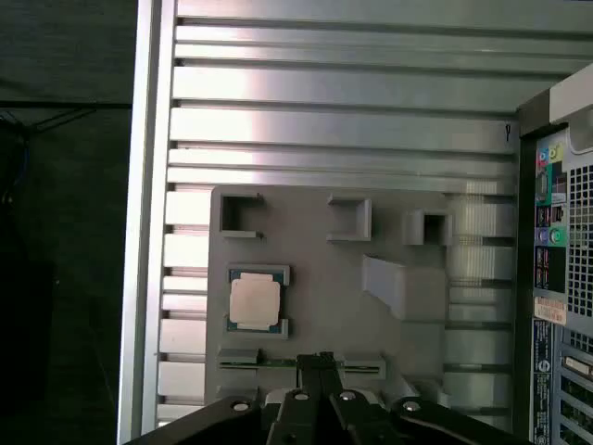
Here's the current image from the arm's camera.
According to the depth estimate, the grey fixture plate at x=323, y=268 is 33.7 cm from the camera.
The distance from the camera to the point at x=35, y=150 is 121.2 cm.
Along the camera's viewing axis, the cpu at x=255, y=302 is 32.1 cm out.
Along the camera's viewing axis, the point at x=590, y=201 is 26.6 cm out.
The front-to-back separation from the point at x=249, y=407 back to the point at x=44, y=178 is 110.4 cm.
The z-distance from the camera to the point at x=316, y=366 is 14.5 cm.
